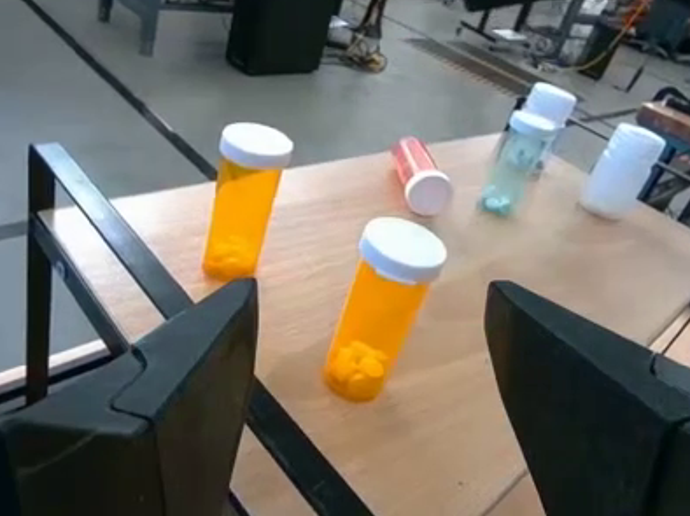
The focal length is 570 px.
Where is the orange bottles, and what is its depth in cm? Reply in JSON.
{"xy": [384, 310], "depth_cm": 17.8}
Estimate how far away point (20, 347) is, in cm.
136.1
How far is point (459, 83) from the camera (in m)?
4.43
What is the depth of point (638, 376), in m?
0.07
